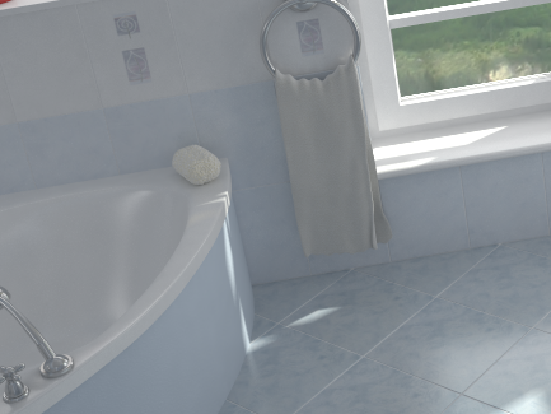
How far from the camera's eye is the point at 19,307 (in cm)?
337

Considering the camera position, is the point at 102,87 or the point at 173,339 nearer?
the point at 173,339

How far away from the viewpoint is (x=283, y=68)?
3.26 metres

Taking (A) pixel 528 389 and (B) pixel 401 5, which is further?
(B) pixel 401 5

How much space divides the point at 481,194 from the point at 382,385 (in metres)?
0.75

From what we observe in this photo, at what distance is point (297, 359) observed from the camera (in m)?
3.19

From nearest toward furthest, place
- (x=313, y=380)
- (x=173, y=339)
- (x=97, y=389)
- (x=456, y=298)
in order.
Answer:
(x=97, y=389) < (x=173, y=339) < (x=313, y=380) < (x=456, y=298)

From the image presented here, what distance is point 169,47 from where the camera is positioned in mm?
3235

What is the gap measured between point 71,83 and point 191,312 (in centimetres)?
82

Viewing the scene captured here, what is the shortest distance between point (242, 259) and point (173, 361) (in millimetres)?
603

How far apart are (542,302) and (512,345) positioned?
8.6 inches

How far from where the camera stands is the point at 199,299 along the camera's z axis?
9.64 ft

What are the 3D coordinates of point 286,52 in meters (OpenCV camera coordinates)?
(0.03, -0.44, 3.24)

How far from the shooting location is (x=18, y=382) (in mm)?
2472

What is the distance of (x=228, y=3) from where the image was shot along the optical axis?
10.4 ft

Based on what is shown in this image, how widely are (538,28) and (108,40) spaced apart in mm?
1307

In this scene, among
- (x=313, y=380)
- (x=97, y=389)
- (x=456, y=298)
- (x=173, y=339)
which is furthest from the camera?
(x=456, y=298)

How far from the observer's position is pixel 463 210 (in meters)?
3.48

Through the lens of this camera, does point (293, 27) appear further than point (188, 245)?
Yes

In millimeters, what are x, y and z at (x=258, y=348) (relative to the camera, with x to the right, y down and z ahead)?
(-45, 400, 3278)

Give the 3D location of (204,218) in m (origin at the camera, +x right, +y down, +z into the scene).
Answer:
(-0.19, 0.03, 3.06)

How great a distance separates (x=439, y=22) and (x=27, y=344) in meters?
1.55

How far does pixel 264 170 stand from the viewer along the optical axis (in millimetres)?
3412
